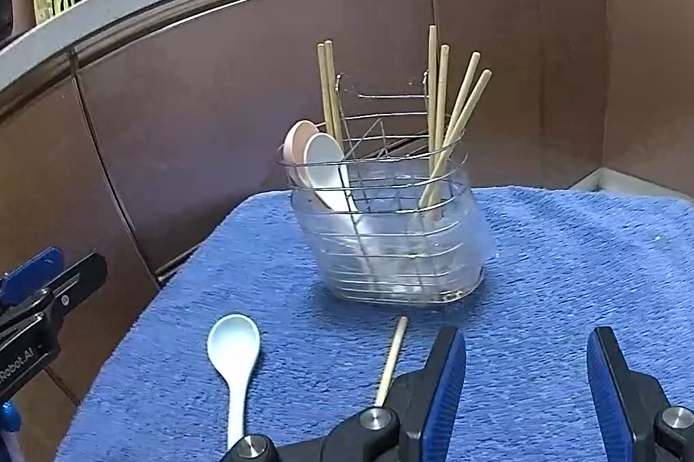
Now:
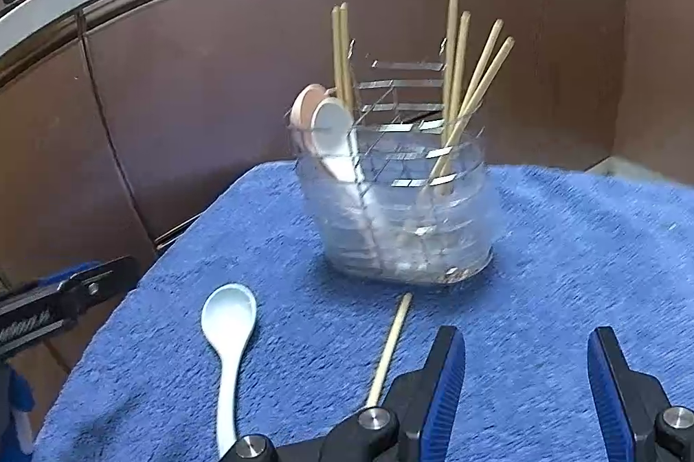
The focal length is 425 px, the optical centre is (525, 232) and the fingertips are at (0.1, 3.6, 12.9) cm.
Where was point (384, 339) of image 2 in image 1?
[384, 360]
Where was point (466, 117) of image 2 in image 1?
[451, 147]
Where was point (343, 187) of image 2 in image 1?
[338, 217]
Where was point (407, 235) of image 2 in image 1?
[401, 259]
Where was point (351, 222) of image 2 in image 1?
[347, 250]
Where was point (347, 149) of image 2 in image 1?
[339, 181]
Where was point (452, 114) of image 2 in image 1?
[437, 145]
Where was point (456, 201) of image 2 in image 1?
[446, 225]
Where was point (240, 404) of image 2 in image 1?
[249, 429]
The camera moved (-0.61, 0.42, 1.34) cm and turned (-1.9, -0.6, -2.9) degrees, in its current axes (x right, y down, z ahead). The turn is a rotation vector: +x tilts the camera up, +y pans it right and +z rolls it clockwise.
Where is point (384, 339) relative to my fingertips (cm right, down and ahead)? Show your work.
Match in image 1: (384, 360)
Lens distortion: small
Without the rotation = (384, 360) rotated by (1.9, 0.6, 2.9) degrees = (384, 337)
Disparity in y = 337 − 339 = -2 px, too small to triangulate
Depth ≈ 27.9 cm
Right of the camera ≈ -9.9 cm
Down from the camera ≈ 7.4 cm
Offset = (right, down, depth) − fingertips = (-9.9, 7.4, 27.9) − (0.1, 3.6, 12.9) = (-10.0, 3.8, 15.0) cm
Between the fingers? no
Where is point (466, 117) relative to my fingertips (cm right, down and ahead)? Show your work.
Match in image 1: (451, 147)
Lens distortion: too large to triangulate
Depth ≈ 26.2 cm
Right of the camera ≈ -3.8 cm
Down from the camera ≈ -7.4 cm
Offset = (right, down, depth) − fingertips = (-3.8, -7.4, 26.2) − (0.1, 3.6, 12.9) = (-3.9, -11.0, 13.3) cm
Between the fingers? no
